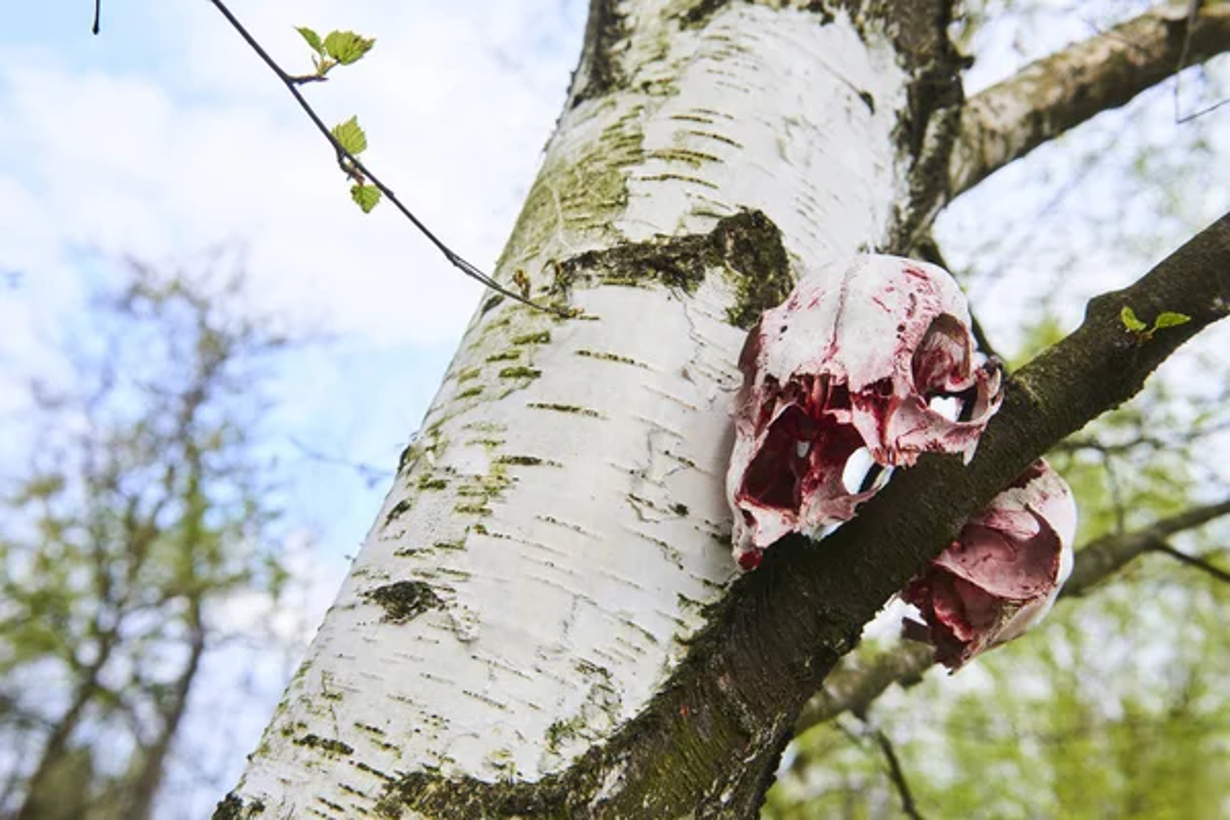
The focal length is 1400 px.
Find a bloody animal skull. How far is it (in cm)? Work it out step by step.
Pixel: (849, 396)
Edge pixels: (734, 556), (952, 281)
Span in pixels = sqrt((952 - 734)^2 + (556 - 281)^2) = 351 px
True span ≈ 10.5 cm
Distance from the camera = focal length * true span / span in pixels = 1400 * 10.5 / 351 = 41.9 cm
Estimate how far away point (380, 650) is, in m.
0.419
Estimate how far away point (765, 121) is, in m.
0.556
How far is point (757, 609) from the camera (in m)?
0.436
